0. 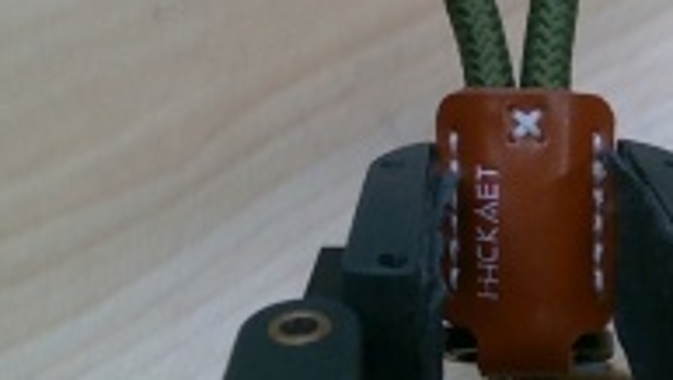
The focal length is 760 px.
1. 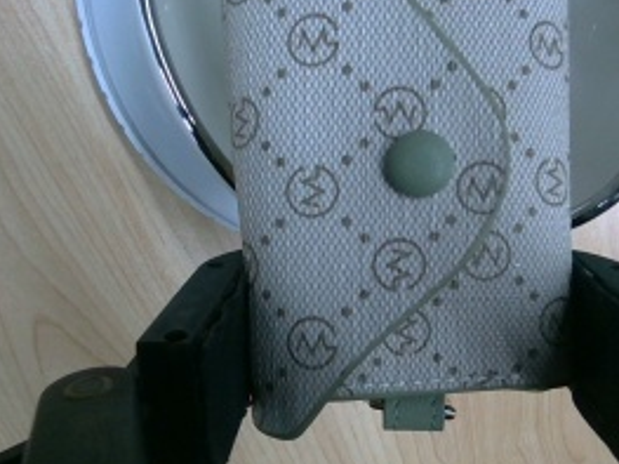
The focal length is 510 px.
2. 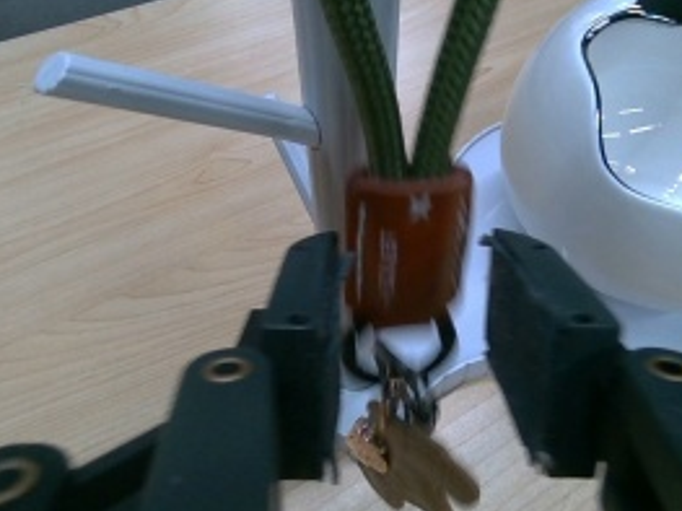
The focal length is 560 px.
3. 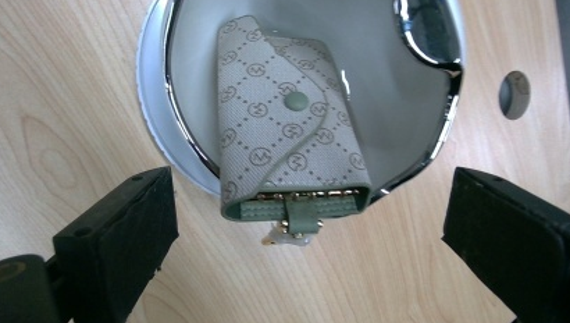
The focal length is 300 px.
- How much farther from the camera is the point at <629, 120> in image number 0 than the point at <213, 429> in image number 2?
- 125 millimetres.
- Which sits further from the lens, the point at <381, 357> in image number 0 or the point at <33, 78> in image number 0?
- The point at <33, 78> in image number 0.
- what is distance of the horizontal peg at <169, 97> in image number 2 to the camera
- 92 millimetres.
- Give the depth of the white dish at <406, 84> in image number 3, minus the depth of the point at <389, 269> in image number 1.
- 72 millimetres.
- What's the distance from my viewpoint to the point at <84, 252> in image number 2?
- 270 millimetres.
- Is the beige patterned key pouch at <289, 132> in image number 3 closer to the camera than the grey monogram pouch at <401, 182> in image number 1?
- No.
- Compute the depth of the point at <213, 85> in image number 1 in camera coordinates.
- 120 millimetres.
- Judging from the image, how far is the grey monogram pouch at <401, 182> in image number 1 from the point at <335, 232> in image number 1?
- 12 millimetres.
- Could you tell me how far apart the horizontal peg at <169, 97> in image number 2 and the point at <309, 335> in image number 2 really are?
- 46 millimetres.
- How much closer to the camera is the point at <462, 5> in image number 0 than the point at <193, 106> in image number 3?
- 28 millimetres.
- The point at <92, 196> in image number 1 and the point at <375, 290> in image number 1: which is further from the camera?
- The point at <92, 196> in image number 1.
